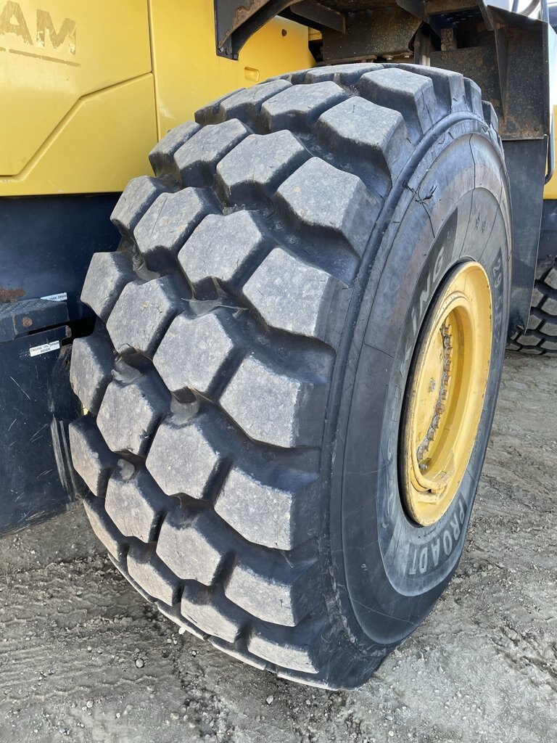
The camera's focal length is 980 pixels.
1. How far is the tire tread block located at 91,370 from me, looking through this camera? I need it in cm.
201.4 centimetres
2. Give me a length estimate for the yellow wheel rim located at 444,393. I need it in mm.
696 millimetres
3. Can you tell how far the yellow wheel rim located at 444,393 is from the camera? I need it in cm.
261.6 centimetres
